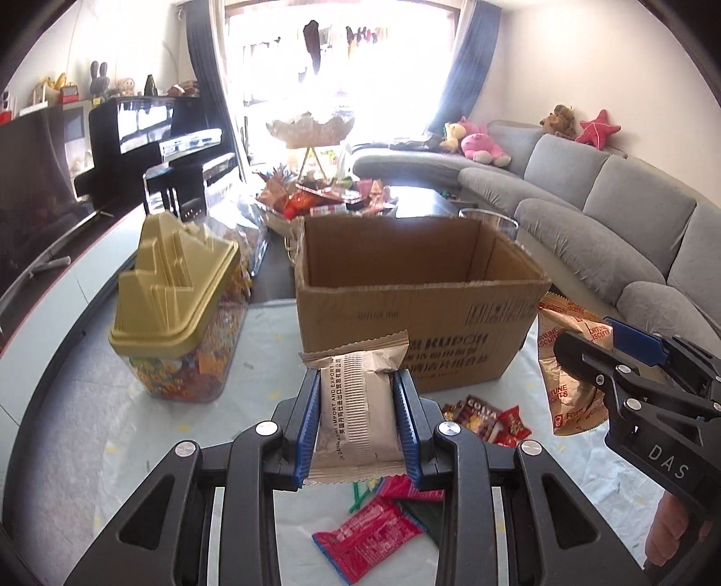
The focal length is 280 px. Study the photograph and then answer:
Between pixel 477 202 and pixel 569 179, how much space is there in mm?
693

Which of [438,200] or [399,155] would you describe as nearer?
[438,200]

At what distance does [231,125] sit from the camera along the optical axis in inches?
74.04

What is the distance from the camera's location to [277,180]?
0.502m

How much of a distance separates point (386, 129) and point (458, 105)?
1.608 m

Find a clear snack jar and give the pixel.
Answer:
[180, 325]

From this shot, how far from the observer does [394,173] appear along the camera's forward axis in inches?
67.12

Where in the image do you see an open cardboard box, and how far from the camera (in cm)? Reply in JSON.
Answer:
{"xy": [406, 289], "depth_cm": 19.5}

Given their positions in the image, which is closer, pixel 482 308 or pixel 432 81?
pixel 482 308

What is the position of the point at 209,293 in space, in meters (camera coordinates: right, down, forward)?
(-0.159, -0.014, 0.268)

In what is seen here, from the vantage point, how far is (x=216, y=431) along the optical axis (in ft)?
0.801

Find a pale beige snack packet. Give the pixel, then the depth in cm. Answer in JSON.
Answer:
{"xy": [358, 415], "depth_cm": 9.8}

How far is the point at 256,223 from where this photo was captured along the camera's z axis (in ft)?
1.754

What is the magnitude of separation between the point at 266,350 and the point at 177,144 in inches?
64.27

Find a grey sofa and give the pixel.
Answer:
(609, 199)

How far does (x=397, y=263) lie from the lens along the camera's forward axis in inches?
13.58

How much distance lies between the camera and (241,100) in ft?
9.367

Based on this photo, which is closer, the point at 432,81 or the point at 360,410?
the point at 360,410

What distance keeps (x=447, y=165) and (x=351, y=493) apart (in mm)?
1932

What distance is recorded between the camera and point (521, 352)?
0.340m

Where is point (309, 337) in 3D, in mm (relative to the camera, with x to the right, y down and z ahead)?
(-37, 24, 214)
